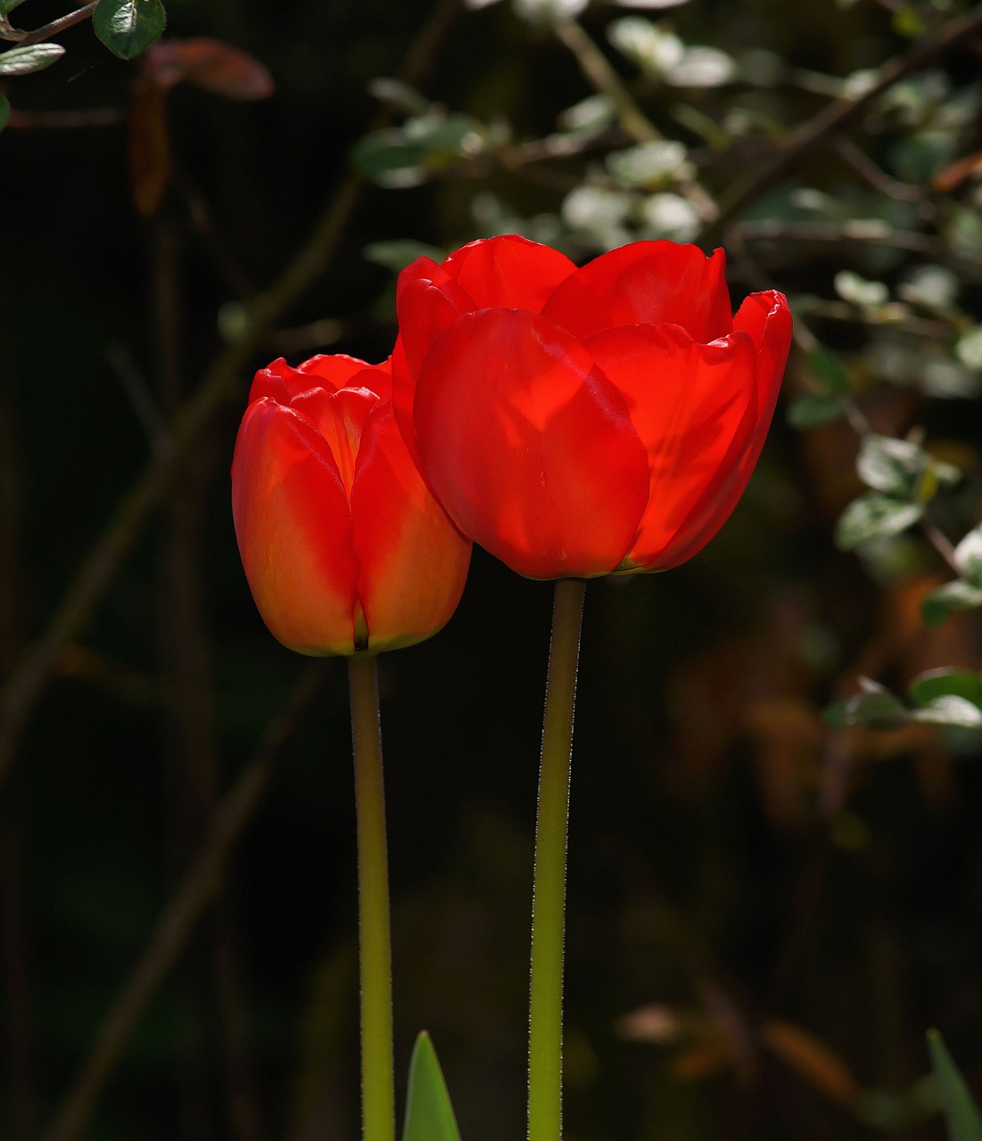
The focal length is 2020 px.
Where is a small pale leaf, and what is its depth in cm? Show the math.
Pixel: (875, 520)
Opposite edges: (836, 530), (923, 504)
Apparent span = sqrt((923 - 836)^2 + (530 - 504)^2) = 91 px
Real span ≈ 2.2 cm
Distance from the camera = focal length * real span / apparent span = 2020 * 2.2 / 91 = 48.8 cm
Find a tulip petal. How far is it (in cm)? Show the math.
Pixel: (753, 431)
Opposite edges: (684, 562), (782, 294)
Apparent span = sqrt((782 - 684)^2 + (562 - 294)^2) = 285 px
Real span ≈ 5.0 cm
Distance from the camera = focal length * real span / apparent span = 2020 * 5.0 / 285 = 35.4 cm
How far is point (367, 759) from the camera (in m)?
0.361
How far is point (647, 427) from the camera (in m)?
0.351
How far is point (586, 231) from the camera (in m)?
0.638
